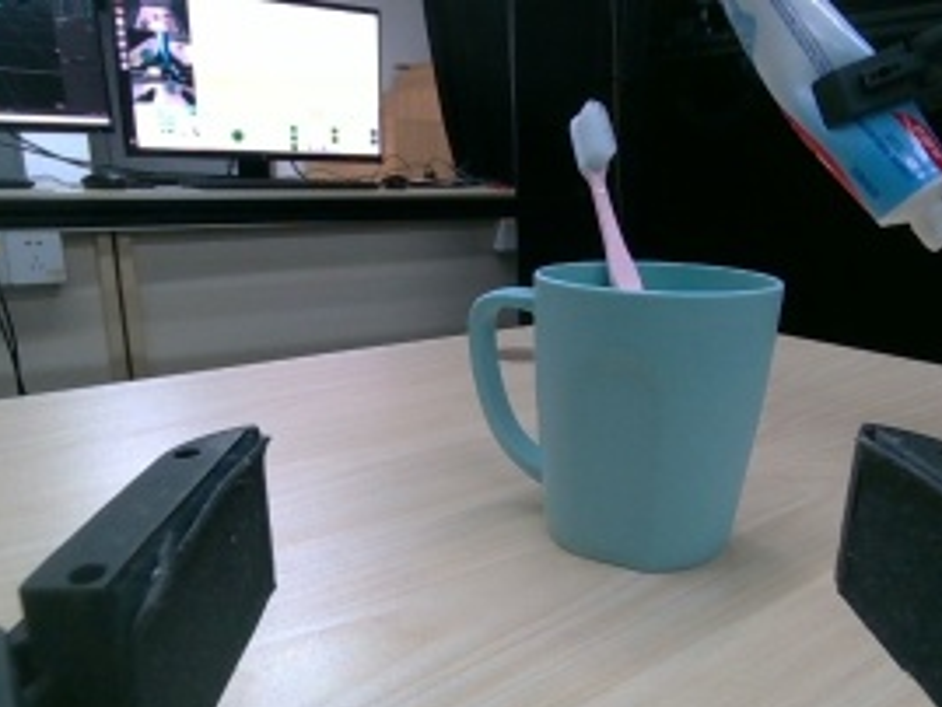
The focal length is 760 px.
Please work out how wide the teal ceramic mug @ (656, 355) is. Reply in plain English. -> In reality, the teal ceramic mug @ (656, 355) is 4.2 inches wide.
